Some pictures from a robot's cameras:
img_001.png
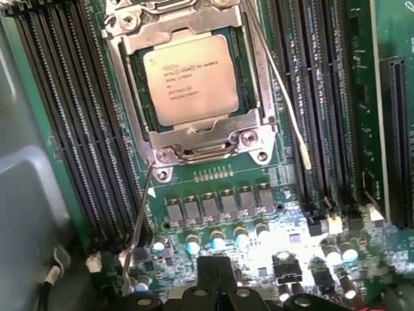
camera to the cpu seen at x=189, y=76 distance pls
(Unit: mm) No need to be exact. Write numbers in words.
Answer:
one hundred seventy-one millimetres
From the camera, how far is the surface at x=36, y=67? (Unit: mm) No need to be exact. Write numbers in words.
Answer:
one hundred seventy-six millimetres
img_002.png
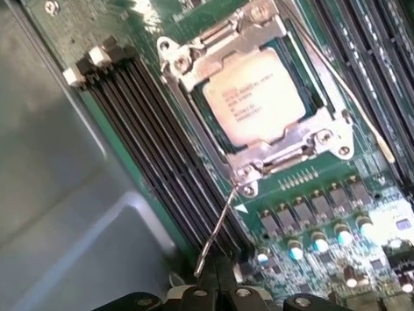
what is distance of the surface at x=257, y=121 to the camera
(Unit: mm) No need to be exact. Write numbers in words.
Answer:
one hundred eighty-two millimetres
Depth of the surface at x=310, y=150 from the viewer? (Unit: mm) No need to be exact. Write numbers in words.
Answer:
one hundred eighty-three millimetres
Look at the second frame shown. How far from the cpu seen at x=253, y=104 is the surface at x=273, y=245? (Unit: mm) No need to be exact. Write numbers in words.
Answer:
ninety millimetres
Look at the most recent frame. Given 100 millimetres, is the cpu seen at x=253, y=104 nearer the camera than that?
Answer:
no
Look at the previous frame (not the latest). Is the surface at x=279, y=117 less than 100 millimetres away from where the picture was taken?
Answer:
no
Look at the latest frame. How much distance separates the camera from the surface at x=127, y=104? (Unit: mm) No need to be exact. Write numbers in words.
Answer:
one hundred ninety-eight millimetres
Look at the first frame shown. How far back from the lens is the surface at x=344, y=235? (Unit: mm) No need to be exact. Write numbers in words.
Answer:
two hundred millimetres
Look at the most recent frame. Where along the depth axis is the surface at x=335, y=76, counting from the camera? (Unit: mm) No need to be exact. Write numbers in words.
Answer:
one hundred seventy-two millimetres
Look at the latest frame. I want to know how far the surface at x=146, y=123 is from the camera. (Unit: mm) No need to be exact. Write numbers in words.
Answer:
two hundred two millimetres
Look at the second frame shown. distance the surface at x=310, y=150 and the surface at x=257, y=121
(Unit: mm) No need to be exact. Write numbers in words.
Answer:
thirty-two millimetres
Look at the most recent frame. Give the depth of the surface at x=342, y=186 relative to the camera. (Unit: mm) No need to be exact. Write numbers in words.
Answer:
one hundred eighty-eight millimetres
